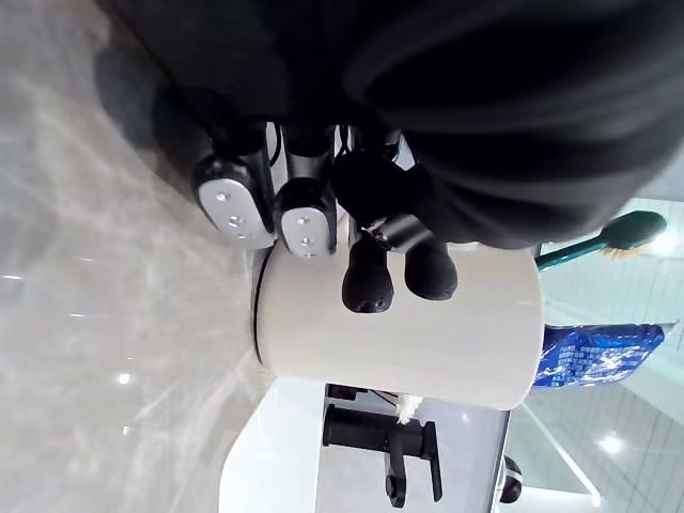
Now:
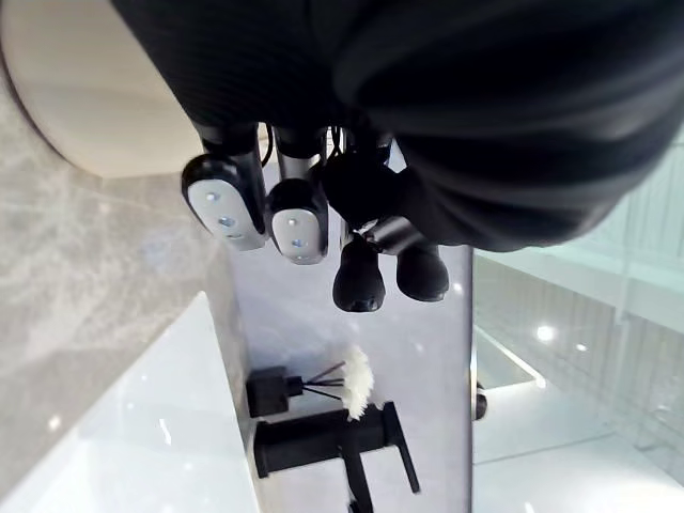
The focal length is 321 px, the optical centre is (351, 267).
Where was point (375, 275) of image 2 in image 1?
moved
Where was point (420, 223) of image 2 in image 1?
on the gripper
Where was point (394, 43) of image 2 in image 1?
on the gripper
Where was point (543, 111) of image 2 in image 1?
on the gripper
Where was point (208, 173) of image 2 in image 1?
on the gripper
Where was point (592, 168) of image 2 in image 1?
on the gripper
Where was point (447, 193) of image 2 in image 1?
on the gripper
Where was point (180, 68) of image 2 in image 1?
on the gripper
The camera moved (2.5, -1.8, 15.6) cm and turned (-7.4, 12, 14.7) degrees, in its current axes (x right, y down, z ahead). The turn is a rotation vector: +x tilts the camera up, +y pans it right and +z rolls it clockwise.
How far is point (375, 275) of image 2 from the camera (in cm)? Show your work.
Same point in image 1: it moved, so can't triangulate
Depth by eye ≈ 12.4 cm
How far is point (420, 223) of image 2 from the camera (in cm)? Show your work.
Same point in image 1: it moves with the camera, so can't triangulate
Depth by eye ≈ 8.3 cm
